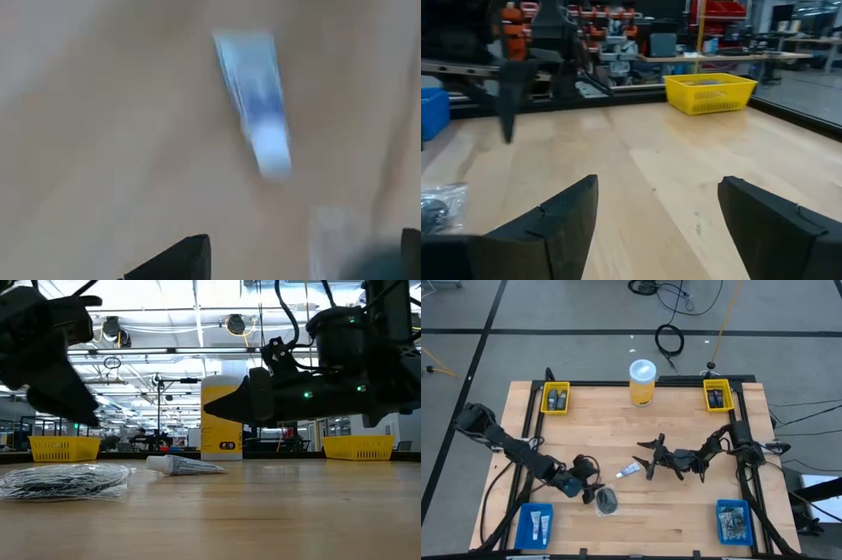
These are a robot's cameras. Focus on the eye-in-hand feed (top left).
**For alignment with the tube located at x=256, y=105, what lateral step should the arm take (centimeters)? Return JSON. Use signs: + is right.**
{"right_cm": -1.7}

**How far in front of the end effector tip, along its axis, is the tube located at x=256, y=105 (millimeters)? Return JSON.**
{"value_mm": 116}

